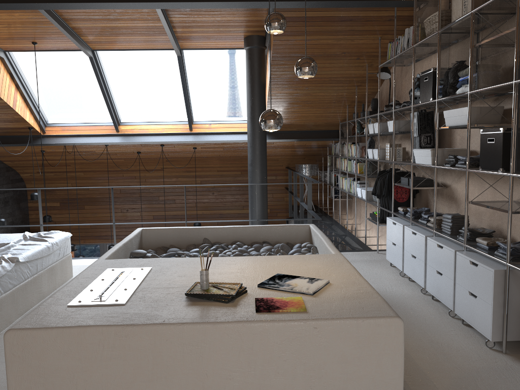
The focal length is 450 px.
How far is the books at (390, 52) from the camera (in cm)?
539.5
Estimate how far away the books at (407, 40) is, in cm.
473.5
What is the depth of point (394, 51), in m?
5.248
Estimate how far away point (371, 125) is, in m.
6.284
